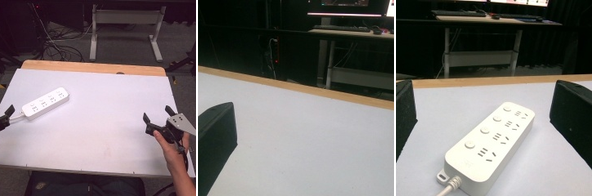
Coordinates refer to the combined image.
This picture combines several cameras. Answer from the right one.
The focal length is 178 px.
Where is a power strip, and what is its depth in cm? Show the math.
Position in the image: (489, 143)
Opposite edges: (468, 134), (508, 162)
Apparent size = √((508 - 468)² + (162 - 134)²) = 49 px
Real size ≈ 7.3 cm
Distance = focal length × real size / apparent size = 178 × 7.3 / 49 = 26.5 cm
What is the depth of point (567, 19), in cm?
236.7
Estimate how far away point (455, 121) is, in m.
0.361
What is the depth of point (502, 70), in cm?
255.2
